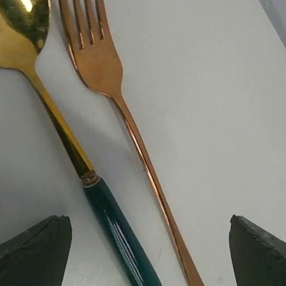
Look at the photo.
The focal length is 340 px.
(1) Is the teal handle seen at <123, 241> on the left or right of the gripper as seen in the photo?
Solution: Left
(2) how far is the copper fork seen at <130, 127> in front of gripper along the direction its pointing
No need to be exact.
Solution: ~0.04 m
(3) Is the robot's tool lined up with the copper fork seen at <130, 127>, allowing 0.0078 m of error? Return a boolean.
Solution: False
